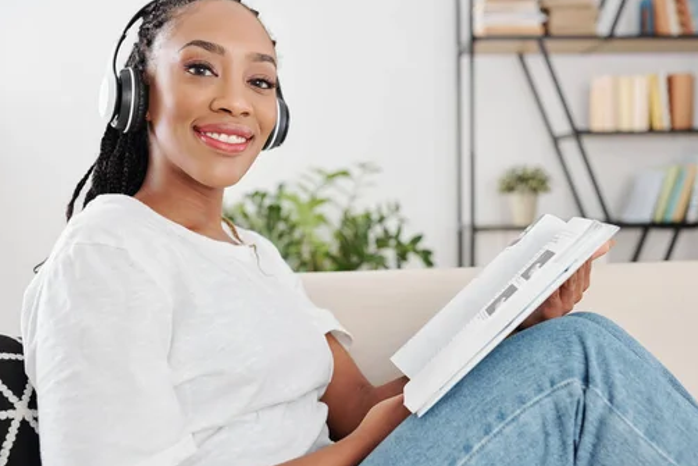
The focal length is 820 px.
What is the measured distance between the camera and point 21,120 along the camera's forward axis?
336cm

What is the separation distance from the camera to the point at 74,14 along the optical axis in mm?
3352

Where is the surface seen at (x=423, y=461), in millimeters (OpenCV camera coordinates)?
(80, 245, 878)

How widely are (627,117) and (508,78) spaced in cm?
53

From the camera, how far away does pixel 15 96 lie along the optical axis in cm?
336

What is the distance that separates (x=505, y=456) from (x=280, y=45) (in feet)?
9.03

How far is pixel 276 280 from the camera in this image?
1150 millimetres

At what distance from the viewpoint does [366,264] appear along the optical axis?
310 centimetres

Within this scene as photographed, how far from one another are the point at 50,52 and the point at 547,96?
2.06 metres

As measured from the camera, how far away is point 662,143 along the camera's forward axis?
3510mm

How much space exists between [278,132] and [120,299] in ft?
1.46

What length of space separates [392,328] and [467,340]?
546 mm

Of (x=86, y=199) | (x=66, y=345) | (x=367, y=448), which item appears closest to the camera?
(x=66, y=345)

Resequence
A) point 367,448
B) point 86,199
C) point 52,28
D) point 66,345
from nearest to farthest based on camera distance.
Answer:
point 66,345 → point 367,448 → point 86,199 → point 52,28

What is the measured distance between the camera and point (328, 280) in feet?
4.78

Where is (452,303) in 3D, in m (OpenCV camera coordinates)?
(0.14, 0.10, 1.13)

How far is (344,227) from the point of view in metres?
3.19

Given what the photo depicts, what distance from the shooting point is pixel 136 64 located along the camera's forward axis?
113 cm

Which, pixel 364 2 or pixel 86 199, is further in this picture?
pixel 364 2

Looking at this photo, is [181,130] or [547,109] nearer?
[181,130]

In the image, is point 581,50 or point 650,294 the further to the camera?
point 581,50

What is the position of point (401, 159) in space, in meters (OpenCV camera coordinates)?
(0.22, -0.31, 3.46)

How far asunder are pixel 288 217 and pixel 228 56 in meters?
2.04
